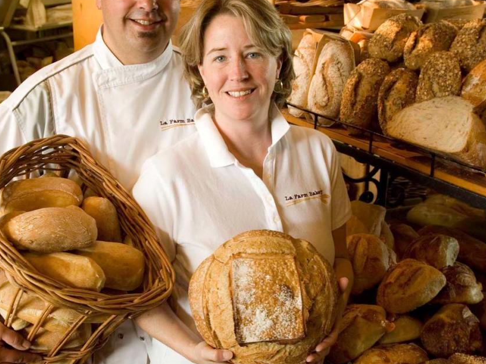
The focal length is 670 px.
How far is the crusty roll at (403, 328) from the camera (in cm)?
168.5
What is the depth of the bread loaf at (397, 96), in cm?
162.2
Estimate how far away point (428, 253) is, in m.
1.831
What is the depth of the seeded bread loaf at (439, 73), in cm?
153.4
